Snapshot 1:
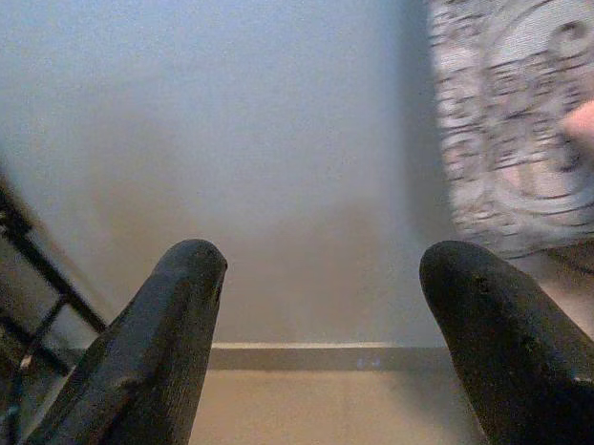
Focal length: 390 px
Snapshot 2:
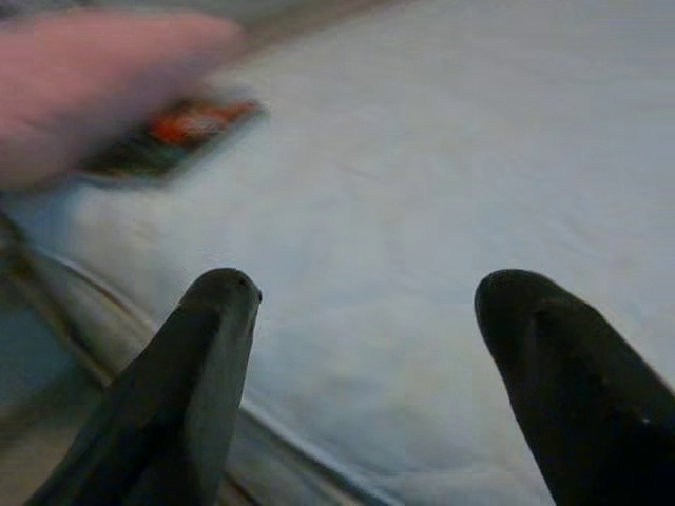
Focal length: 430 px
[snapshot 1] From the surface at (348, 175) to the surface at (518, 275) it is 17.3 in.
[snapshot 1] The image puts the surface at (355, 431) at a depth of 29.9 in.
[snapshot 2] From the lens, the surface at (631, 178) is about 13.4 in away.
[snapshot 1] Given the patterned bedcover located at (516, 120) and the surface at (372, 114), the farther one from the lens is the surface at (372, 114).
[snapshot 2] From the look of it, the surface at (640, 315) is 9.4 in from the camera.
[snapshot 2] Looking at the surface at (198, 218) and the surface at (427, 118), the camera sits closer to the surface at (198, 218).
